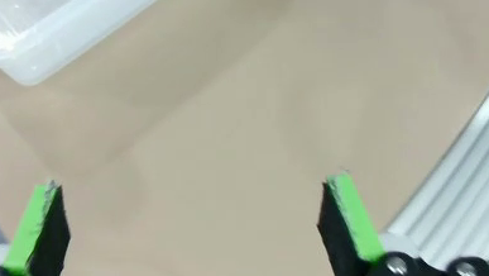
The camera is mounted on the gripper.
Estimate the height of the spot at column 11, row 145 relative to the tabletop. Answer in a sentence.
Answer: Measured up from the tabletop, the spot at column 11, row 145 is at 0.0 cm.
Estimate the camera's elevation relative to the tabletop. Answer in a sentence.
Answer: The lens's height over the tabletop is 43.2 cm.
